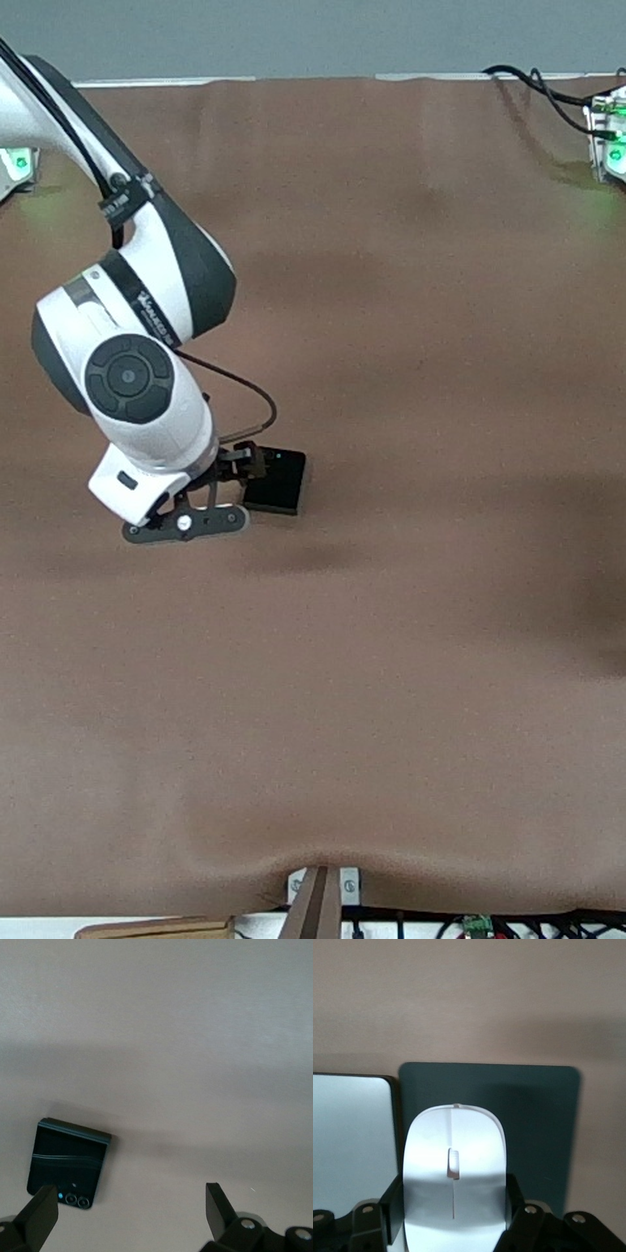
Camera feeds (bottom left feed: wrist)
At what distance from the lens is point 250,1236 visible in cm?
9.7

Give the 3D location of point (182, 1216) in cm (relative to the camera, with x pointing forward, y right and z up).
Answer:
(27.1, 2.8, -13.1)

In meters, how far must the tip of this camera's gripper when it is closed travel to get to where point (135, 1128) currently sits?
0.09

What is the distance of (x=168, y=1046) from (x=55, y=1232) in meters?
0.24

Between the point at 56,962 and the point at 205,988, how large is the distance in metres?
0.13

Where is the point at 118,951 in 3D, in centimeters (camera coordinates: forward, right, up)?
(21.7, -3.3, 12.5)

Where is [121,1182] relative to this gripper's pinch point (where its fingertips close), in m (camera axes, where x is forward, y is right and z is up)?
(0.100, -0.021, -0.031)

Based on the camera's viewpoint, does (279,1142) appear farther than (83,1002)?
Yes

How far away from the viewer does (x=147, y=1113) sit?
0.25m

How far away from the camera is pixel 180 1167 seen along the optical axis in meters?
0.26

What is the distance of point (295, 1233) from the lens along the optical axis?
9.8 centimetres

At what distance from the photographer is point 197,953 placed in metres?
0.22

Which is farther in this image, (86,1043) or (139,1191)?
(139,1191)

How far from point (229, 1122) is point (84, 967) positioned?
196 mm

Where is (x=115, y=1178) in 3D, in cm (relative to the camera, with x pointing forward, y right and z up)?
(26.2, -4.3, -8.7)

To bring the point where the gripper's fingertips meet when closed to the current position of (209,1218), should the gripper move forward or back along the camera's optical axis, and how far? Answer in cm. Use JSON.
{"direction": "back", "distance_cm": 2.3}

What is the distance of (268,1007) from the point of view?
0.745 ft

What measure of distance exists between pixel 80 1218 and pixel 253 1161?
0.636 feet

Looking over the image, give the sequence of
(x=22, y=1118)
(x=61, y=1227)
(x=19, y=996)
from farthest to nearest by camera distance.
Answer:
(x=61, y=1227) > (x=22, y=1118) > (x=19, y=996)

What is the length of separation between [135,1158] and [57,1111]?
9.1 centimetres

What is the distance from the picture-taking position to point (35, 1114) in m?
0.25

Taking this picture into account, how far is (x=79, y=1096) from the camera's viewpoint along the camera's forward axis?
0.24 metres

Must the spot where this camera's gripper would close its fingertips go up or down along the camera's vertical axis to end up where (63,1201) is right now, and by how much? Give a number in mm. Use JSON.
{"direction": "down", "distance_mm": 48}

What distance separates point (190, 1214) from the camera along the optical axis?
0.888 ft

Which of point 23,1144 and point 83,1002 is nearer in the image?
point 83,1002

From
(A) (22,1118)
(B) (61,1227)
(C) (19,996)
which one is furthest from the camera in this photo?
(B) (61,1227)

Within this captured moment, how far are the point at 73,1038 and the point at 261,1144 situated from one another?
0.21m
